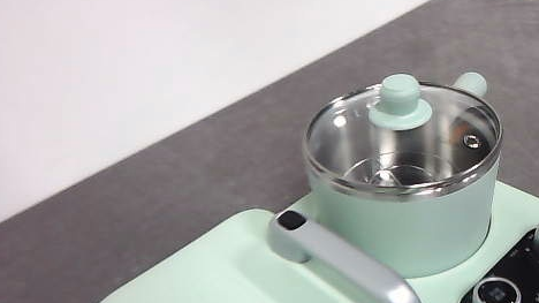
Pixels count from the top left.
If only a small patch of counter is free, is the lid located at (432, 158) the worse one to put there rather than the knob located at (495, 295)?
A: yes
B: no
A

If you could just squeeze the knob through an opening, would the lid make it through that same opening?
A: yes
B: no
B

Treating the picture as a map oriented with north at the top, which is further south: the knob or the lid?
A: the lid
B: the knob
B

